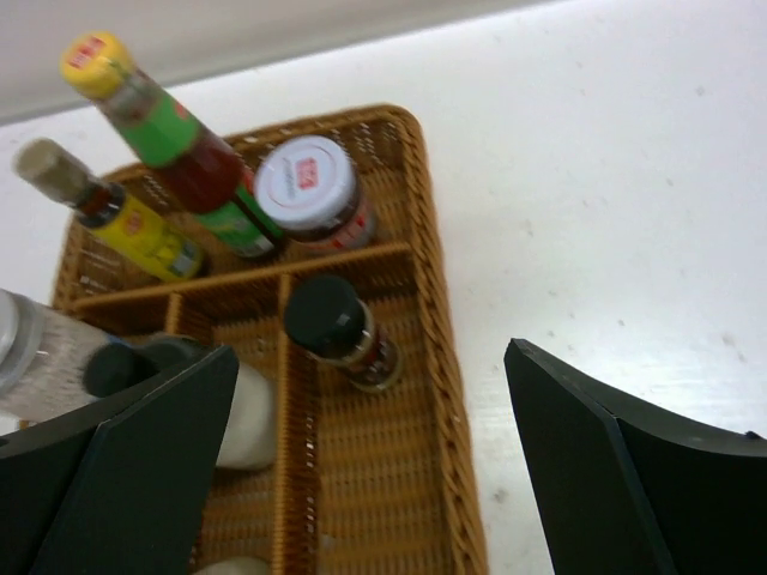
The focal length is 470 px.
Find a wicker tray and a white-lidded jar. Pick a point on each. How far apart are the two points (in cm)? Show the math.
Wicker tray: at (368, 491), depth ≈ 29.5 cm
White-lidded jar: at (309, 192), depth ≈ 28.1 cm
Difference in the image plane ≈ 18.8 cm
Depth difference = 29.5 - 28.1 = 1.4 cm
Straight-line distance = √(difference in the image plane² + depth difference²) = √(18.8² + 1.4²) = 18.9 cm
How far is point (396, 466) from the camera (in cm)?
29.7
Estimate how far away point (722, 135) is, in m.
0.35
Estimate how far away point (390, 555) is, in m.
0.28
